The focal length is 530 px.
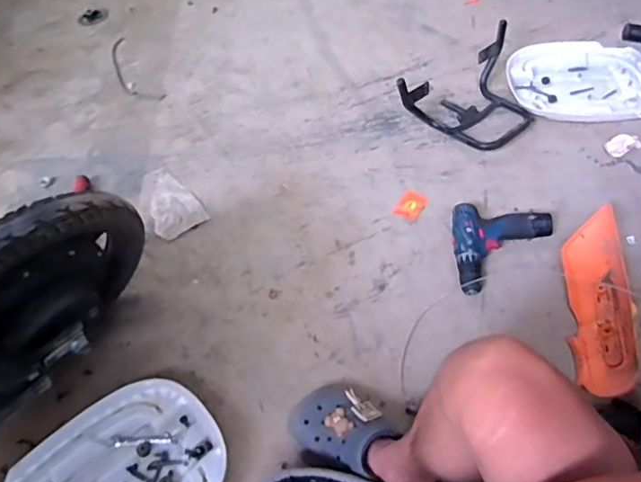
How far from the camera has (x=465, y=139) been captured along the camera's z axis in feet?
3.703

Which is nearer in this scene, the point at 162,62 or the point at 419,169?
the point at 419,169

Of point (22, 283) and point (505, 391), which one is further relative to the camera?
point (22, 283)

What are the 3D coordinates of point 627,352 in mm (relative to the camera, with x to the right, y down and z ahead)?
(491, 175, 805)

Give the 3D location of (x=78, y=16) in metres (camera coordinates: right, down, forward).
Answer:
(-0.699, -0.665, 1.621)

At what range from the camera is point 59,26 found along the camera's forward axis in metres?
1.599

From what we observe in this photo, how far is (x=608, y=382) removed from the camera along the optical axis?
31.13 inches

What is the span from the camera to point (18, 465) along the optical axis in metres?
0.867

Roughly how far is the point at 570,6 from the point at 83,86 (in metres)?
1.334

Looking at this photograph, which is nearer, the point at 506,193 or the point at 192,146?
the point at 506,193

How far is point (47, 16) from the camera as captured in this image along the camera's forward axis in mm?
1632

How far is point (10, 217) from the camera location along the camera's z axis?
28.63 inches

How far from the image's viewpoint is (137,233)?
3.009ft

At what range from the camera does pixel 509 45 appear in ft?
4.260

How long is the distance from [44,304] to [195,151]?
536 millimetres

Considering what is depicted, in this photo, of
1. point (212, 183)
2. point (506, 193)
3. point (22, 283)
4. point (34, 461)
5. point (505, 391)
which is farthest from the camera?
point (212, 183)

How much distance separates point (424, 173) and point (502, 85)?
0.310 meters

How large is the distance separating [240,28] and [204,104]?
0.310 m

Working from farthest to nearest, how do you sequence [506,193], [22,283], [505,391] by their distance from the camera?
[506,193]
[22,283]
[505,391]

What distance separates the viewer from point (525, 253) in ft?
3.188

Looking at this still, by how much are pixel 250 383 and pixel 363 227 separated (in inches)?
14.07

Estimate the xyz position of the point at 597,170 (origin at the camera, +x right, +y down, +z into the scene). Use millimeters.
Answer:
(593, -151, 1061)

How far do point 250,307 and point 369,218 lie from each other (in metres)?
0.286
